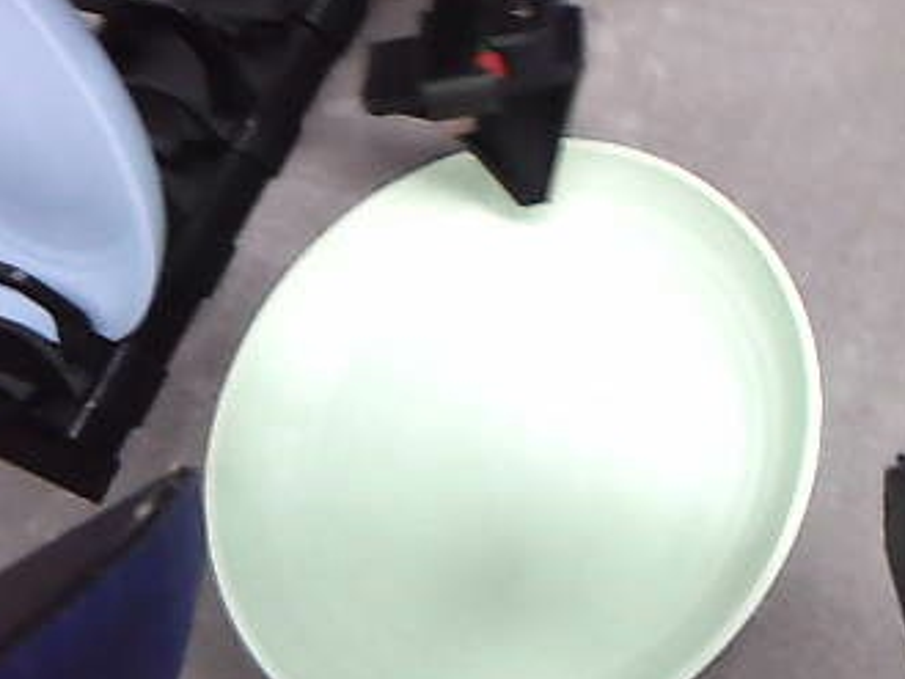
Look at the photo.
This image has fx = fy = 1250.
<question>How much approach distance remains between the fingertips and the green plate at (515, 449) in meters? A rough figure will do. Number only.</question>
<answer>0.24</answer>
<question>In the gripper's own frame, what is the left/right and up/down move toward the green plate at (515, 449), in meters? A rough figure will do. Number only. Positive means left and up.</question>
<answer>(0.01, -0.13)</answer>
